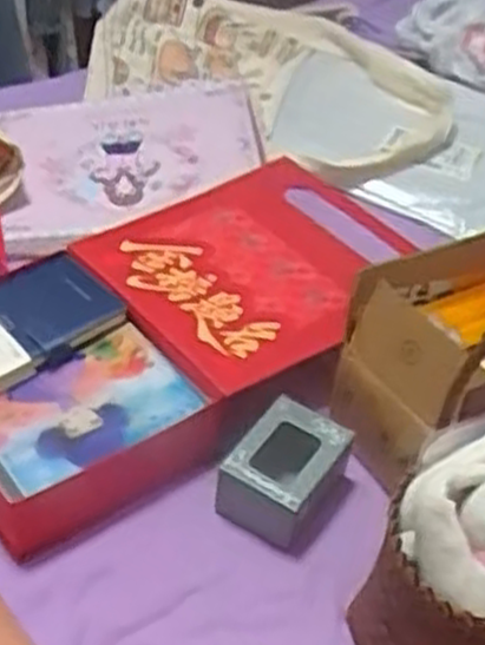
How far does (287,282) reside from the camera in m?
1.022

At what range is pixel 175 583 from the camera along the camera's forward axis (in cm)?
77.4

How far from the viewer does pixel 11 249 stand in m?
1.112

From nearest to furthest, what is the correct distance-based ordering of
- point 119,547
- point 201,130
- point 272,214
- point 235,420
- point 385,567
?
1. point 385,567
2. point 119,547
3. point 235,420
4. point 272,214
5. point 201,130

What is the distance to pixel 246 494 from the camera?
2.669ft

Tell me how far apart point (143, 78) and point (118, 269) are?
503 mm

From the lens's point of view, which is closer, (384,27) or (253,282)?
(253,282)

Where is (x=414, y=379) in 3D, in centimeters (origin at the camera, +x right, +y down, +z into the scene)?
(15.2, 5.2, 81.9)

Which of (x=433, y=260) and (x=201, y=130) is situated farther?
(x=201, y=130)

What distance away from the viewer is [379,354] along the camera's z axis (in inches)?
33.33

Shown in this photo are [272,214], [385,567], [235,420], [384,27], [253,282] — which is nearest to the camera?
[385,567]

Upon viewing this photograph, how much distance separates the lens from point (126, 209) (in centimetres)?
116.1

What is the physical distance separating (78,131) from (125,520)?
0.682 meters

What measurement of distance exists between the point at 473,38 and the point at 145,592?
1.091 m

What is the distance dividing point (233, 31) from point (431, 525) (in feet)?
3.490

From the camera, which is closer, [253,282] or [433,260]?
[433,260]

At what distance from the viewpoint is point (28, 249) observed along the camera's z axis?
3.634ft

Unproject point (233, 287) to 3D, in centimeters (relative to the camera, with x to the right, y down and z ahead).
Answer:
(-1.1, -3.7, 99.5)

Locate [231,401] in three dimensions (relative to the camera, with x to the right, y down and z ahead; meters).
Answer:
(-0.010, 0.076, 0.863)

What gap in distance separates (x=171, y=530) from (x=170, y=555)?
26mm

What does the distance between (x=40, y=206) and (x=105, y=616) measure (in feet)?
1.972

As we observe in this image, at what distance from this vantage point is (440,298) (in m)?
0.920

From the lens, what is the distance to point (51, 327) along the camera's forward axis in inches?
35.51
